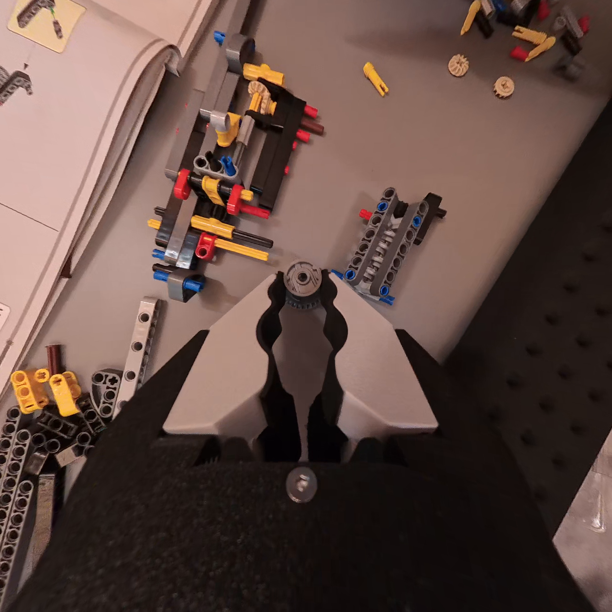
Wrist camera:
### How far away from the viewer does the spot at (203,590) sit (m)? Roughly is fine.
0.04 metres

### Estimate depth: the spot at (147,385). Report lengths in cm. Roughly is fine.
7 centimetres

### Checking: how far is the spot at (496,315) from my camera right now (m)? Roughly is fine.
0.15 metres

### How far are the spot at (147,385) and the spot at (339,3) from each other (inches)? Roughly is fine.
10 inches

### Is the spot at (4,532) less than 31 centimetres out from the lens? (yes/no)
Yes

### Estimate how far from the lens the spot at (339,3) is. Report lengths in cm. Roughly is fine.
17 centimetres

